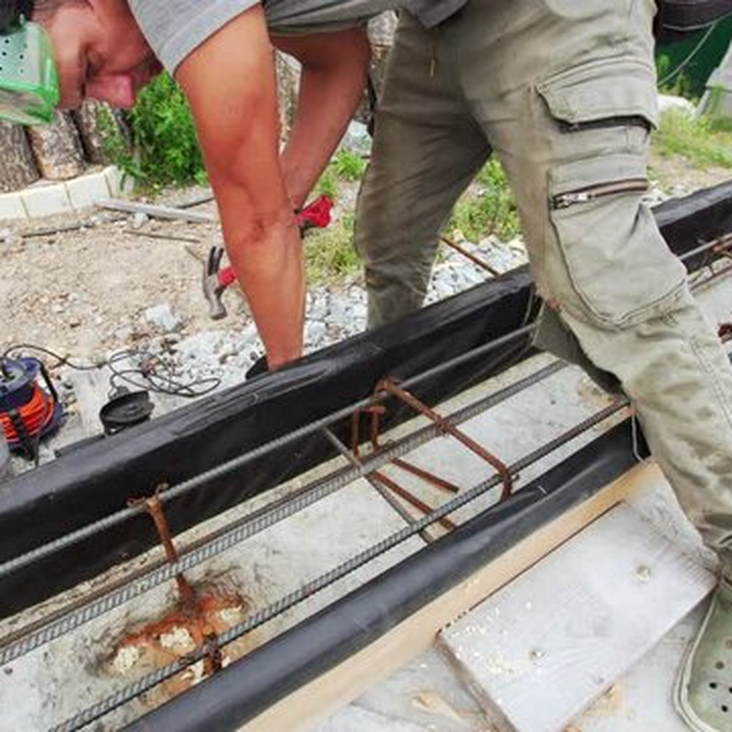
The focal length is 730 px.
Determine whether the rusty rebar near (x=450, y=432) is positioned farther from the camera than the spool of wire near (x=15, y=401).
No
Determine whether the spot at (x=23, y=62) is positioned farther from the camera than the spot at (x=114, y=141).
No
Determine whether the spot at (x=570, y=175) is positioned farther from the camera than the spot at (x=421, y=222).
No
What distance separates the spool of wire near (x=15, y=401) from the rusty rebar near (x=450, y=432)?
2.7 ft
